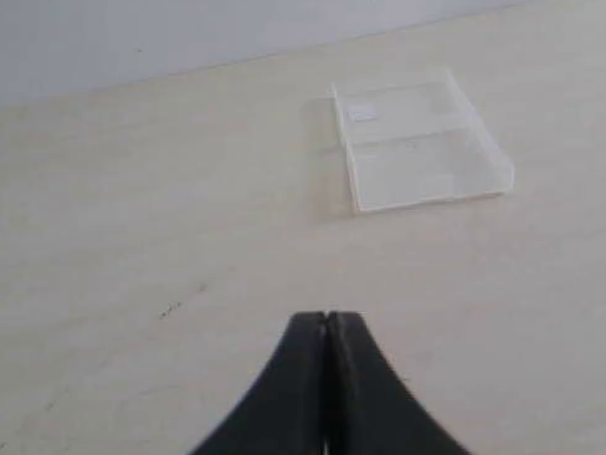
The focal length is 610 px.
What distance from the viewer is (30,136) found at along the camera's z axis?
0.59 meters

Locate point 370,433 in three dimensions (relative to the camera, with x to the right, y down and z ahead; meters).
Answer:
(0.008, 0.025, 0.077)

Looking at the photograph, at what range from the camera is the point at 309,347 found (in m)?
0.10

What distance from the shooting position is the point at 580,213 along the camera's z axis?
398 millimetres

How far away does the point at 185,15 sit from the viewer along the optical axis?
2.012ft

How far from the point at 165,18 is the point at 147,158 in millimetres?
171

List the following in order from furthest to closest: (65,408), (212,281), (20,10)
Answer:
(20,10) > (212,281) > (65,408)

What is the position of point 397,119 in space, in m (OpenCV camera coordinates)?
(0.082, -0.093, 0.521)

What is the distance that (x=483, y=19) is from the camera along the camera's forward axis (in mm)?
668

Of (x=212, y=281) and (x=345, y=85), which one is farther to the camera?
(x=345, y=85)

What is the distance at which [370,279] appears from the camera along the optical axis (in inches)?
14.87

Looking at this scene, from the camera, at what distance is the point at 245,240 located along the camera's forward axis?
0.42 m

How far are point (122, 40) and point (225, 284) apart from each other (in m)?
0.34

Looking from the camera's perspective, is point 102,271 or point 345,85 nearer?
point 102,271

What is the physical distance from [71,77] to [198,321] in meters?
0.37

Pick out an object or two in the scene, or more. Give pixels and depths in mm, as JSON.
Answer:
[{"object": "case", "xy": [416, 147], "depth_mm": 483}]

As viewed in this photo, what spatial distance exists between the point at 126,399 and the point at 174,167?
22.7 centimetres

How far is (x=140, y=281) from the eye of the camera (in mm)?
406
